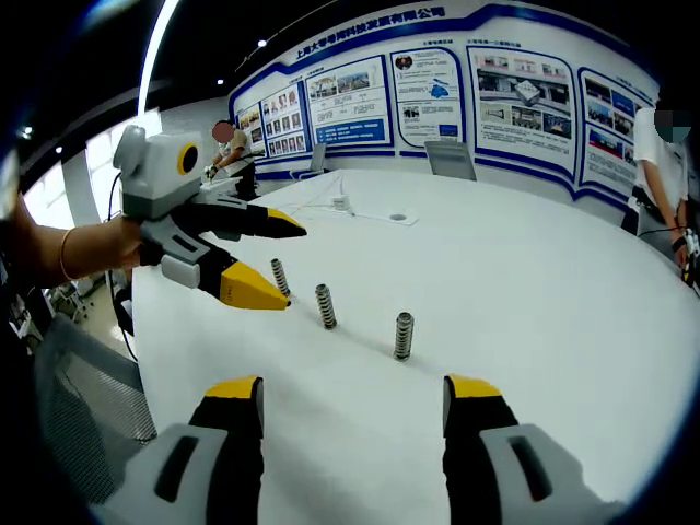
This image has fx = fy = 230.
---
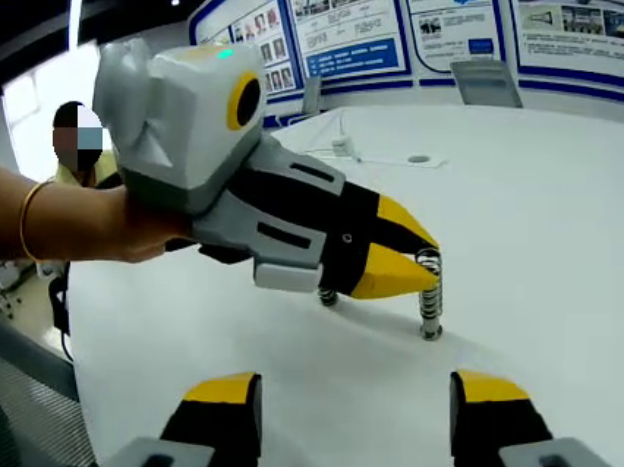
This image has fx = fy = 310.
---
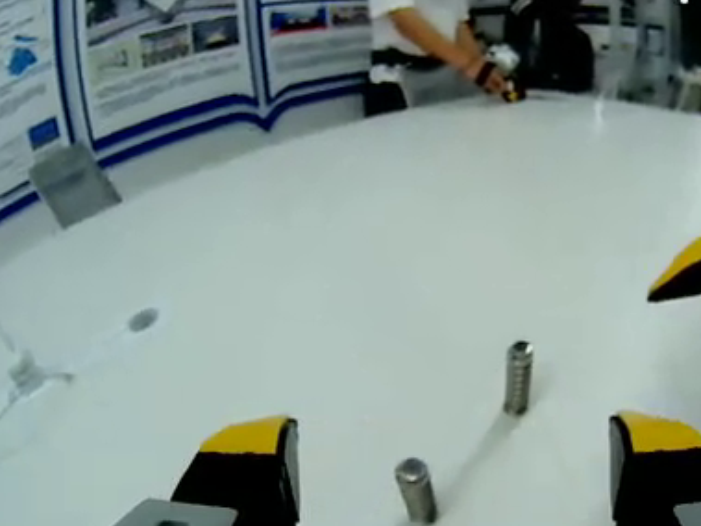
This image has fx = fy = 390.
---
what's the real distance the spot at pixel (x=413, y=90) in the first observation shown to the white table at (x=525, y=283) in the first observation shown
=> 221 cm
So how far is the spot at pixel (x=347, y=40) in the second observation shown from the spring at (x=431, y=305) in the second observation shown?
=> 273 cm
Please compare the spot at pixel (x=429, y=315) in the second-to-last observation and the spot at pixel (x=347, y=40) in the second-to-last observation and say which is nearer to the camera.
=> the spot at pixel (x=429, y=315) in the second-to-last observation
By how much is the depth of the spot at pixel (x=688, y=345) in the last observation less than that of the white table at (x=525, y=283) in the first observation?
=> 7 cm
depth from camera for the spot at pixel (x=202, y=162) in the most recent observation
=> 200 cm
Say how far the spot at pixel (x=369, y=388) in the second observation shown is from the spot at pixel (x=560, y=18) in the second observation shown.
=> 218 cm
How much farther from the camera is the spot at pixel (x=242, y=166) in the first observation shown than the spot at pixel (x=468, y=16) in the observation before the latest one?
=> 67 cm
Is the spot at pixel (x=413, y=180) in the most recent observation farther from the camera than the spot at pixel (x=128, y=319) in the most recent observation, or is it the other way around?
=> the spot at pixel (x=413, y=180) in the most recent observation
